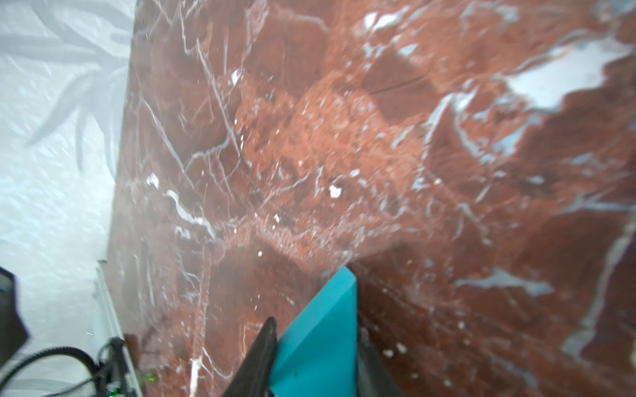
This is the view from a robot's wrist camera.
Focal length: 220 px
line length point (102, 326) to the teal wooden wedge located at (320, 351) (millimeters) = 577
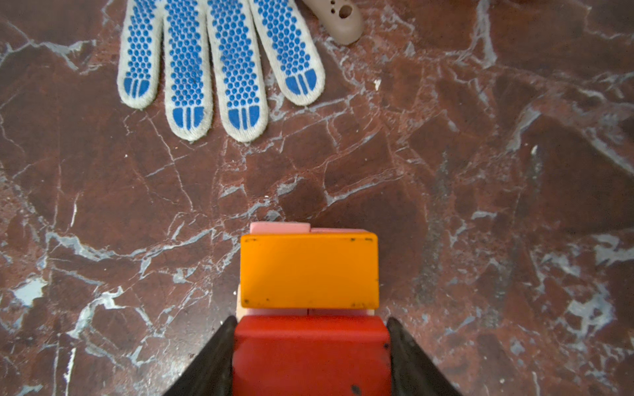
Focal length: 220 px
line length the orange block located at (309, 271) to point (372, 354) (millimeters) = 36
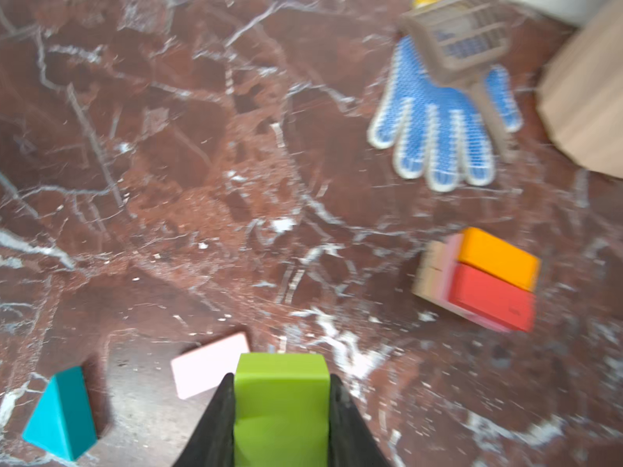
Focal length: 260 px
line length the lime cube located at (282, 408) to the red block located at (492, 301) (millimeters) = 211
